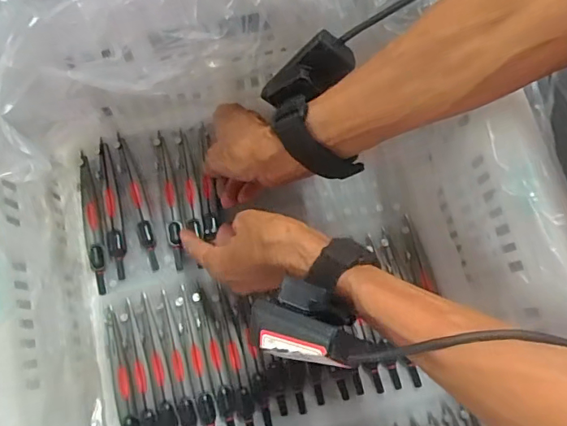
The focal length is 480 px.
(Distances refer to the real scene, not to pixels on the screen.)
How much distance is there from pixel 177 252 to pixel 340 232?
148mm

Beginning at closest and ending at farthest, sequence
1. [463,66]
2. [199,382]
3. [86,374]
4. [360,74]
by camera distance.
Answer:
[463,66] → [360,74] → [86,374] → [199,382]

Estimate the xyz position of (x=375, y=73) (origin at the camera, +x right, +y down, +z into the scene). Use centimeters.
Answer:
(5.3, -8.0, 27.3)

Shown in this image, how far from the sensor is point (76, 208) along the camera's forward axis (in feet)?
1.37

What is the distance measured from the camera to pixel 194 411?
0.38 m

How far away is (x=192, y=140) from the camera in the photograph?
447mm

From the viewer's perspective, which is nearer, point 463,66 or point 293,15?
point 463,66

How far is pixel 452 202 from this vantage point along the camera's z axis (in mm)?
380

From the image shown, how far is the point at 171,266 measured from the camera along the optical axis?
41.4cm

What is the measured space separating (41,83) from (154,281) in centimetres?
18.7

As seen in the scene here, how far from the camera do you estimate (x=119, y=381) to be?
0.39 meters

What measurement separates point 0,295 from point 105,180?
0.580ft

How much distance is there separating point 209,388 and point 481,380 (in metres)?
0.24

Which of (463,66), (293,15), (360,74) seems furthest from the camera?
(293,15)

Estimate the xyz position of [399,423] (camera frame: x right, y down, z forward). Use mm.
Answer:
(96, 174, 393)

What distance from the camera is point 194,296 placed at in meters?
0.41

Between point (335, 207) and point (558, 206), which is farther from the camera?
point (335, 207)

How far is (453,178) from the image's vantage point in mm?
366

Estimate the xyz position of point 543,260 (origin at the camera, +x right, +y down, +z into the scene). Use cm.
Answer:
(14.9, 2.7, 27.2)

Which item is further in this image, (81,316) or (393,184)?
(393,184)

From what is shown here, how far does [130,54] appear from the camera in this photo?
303mm

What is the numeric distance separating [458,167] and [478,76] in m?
0.12

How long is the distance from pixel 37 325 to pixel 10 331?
22mm
